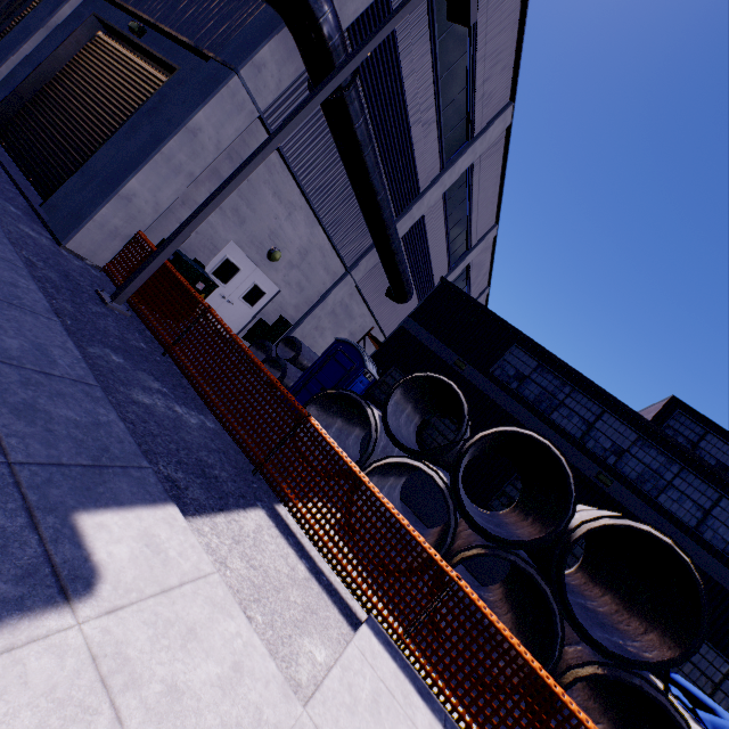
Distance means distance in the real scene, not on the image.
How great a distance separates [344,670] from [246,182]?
10130 mm

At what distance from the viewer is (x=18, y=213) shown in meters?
7.14

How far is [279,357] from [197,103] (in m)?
6.93

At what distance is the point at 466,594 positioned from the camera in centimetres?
446

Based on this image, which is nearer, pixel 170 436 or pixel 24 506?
pixel 24 506

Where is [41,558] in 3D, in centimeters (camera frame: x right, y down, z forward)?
(-193, 116, 218)

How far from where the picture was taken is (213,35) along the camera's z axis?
8484 mm

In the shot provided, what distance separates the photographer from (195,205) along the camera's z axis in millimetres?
8922

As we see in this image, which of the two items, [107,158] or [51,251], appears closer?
[51,251]

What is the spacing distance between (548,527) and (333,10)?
33.6 feet

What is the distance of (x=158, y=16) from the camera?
9375mm

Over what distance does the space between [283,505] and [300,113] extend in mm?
7186

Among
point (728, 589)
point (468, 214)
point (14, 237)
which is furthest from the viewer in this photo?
point (468, 214)

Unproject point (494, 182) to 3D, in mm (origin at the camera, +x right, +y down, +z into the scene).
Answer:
(6899, -9610, 19281)

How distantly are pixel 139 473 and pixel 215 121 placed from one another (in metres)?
7.73

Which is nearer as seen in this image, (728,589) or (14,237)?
(14,237)

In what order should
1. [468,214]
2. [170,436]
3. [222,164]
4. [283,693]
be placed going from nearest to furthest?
[283,693] → [170,436] → [222,164] → [468,214]

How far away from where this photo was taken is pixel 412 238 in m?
17.1

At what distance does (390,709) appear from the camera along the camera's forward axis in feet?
11.4

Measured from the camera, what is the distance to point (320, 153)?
10484mm

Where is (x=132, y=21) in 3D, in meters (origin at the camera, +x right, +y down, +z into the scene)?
(-5.91, -8.76, 9.30)

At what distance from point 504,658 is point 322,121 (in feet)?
38.8

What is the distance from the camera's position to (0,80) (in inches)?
418
